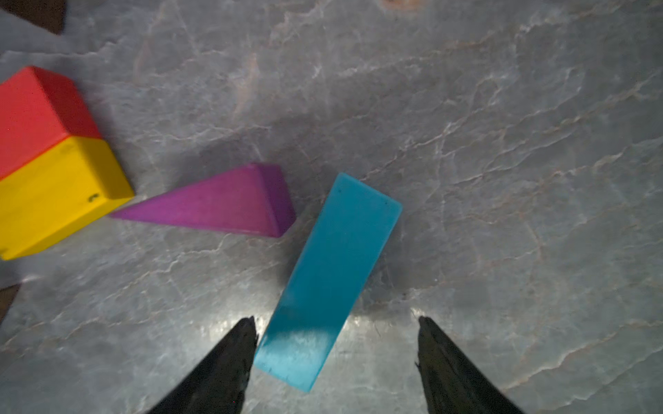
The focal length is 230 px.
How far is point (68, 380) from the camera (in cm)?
12.4
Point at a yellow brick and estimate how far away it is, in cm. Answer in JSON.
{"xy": [70, 187], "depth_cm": 9.7}
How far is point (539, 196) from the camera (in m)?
0.105
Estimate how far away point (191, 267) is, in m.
0.115
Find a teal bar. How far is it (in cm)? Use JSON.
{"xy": [360, 214], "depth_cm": 8.9}
